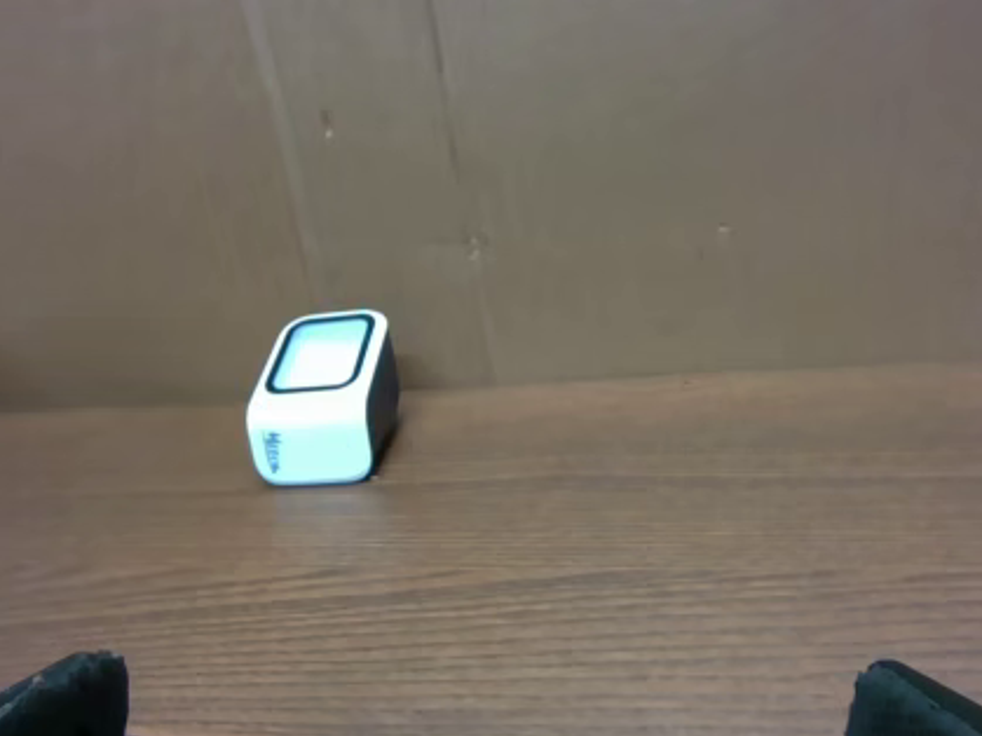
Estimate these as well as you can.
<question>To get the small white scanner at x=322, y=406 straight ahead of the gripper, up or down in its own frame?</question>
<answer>Down.</answer>
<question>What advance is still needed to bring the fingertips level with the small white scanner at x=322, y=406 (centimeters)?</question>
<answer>Approximately 40.0 centimeters.</answer>
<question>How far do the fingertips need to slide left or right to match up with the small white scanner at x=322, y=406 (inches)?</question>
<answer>Left by 4.6 inches.</answer>
